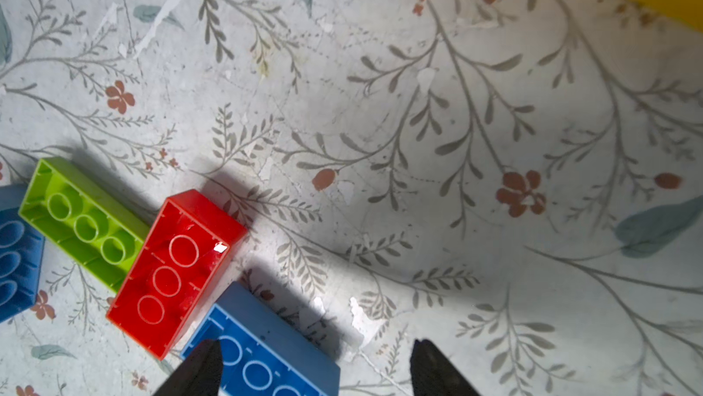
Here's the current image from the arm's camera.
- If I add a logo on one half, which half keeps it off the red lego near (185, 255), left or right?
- Right.
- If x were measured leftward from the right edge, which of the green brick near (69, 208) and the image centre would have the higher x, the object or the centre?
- The object.
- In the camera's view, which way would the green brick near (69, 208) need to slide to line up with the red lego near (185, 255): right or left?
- Right.
